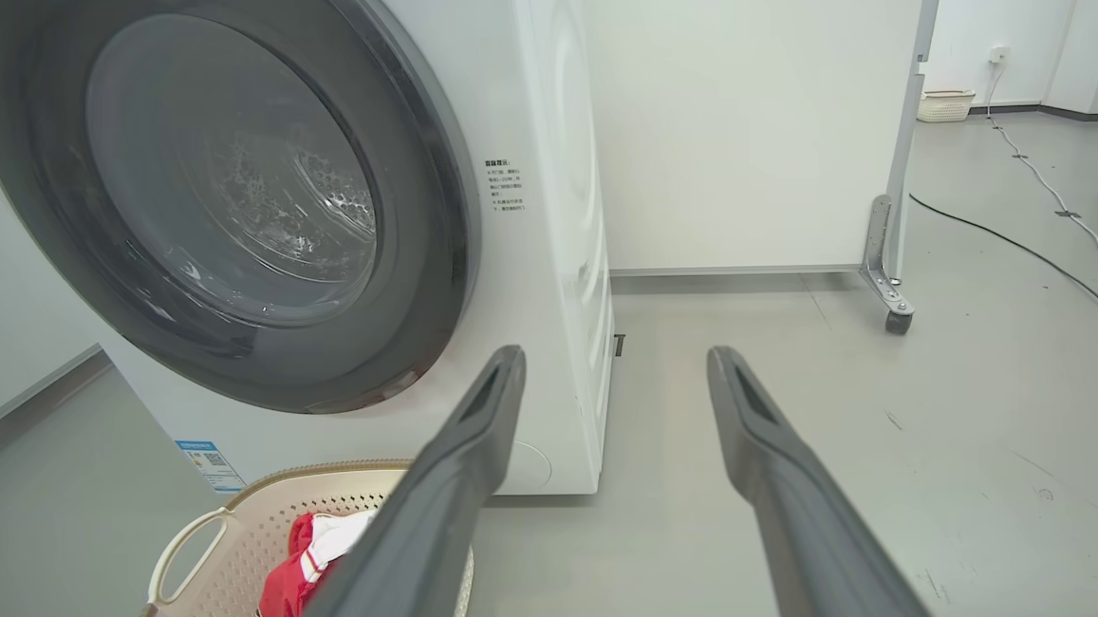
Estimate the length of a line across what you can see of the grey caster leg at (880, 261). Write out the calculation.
True size ≈ 24.1 cm
Opposite edges: (871, 213), (895, 333)
Size in pixels = √((895 − 871)² + (333 − 213)²) = 122 px
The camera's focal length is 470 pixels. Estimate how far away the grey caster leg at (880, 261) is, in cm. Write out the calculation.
Distance from the camera = focal length × true size ÷ size in pixels = 470 × 24.1 ÷ 122 = 92.8 cm
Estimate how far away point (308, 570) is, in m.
0.42
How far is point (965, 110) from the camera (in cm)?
231.0
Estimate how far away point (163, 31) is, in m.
0.37
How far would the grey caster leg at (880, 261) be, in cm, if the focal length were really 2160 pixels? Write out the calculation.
Distance from the camera = focal length × true size ÷ size in pixels = 2160 × 24.1 ÷ 122 = 426.7 cm
